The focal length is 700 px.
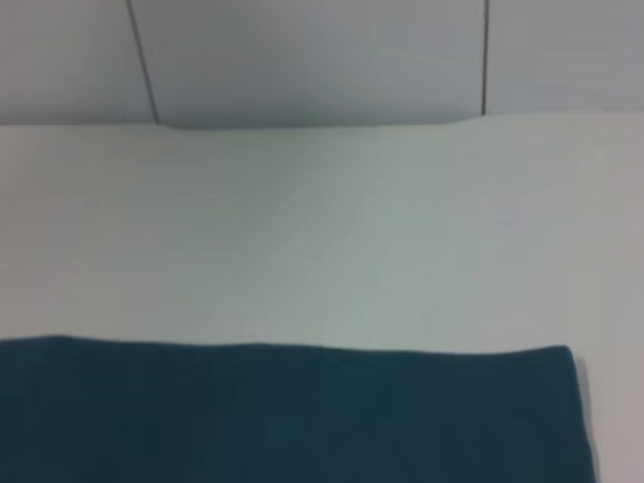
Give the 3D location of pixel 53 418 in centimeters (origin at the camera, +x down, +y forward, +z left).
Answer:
(11.1, 44.2, 16.9)

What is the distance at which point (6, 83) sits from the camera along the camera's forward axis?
895 mm

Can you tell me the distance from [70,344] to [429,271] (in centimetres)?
27.1

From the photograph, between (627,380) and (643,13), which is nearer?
(627,380)

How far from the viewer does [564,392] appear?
0.418 meters

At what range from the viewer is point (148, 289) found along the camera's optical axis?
560 millimetres

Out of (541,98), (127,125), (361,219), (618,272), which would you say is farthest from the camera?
(127,125)

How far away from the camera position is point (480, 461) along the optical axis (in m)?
0.381

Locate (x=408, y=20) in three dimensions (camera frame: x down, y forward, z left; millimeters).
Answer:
(-228, 739, -89)

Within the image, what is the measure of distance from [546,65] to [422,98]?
129 millimetres

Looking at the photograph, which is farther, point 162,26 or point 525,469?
point 162,26

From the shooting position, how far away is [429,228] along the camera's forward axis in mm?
601

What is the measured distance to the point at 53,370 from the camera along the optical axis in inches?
19.03

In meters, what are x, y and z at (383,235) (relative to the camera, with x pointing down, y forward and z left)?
(-0.005, 0.598, -0.052)

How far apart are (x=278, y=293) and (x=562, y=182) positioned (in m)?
0.289

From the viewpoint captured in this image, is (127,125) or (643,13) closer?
(643,13)

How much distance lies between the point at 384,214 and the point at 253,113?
0.278m

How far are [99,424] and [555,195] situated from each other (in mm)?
422

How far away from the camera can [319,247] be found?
590mm

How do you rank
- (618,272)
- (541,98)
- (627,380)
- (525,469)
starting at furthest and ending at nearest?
(541,98), (618,272), (627,380), (525,469)

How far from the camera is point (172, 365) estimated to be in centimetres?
47.6

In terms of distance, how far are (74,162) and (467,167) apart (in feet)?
1.422

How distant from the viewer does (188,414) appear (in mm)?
433
